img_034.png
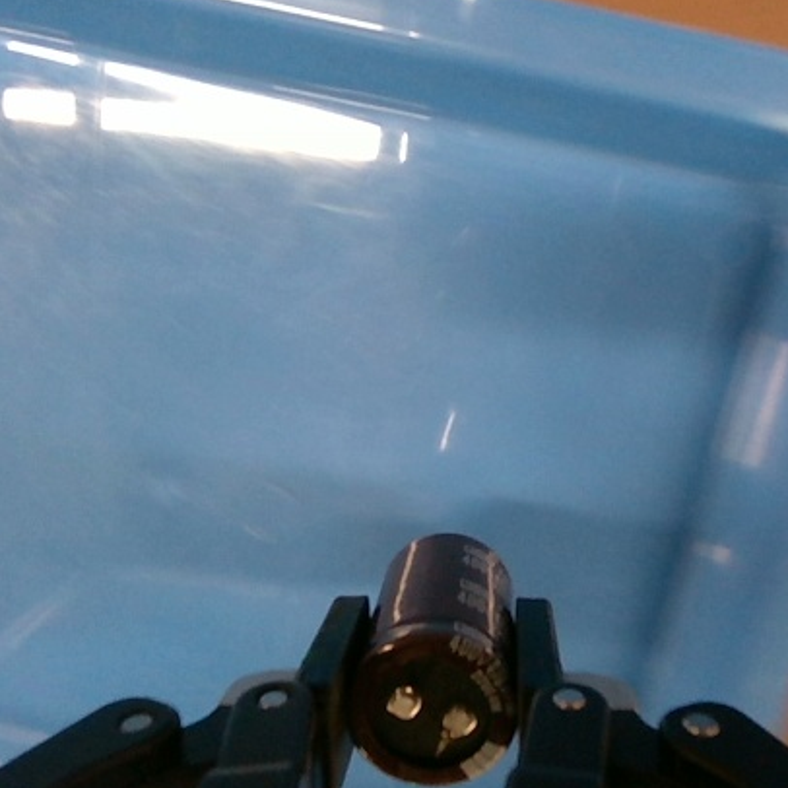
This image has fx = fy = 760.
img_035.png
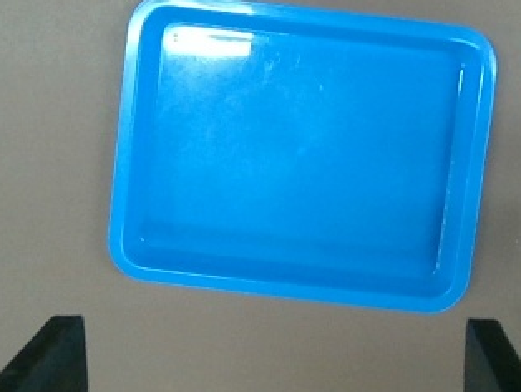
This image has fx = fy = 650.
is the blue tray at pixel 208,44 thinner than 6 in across No
